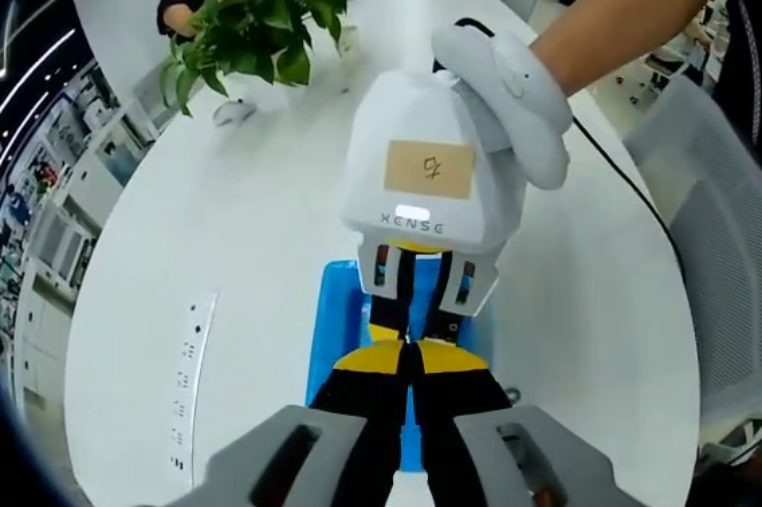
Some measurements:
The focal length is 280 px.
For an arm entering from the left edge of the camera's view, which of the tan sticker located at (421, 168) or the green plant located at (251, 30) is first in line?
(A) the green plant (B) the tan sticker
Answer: A
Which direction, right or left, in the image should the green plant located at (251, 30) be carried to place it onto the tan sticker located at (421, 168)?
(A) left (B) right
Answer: B
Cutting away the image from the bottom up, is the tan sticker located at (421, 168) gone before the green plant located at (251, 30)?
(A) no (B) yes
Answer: B
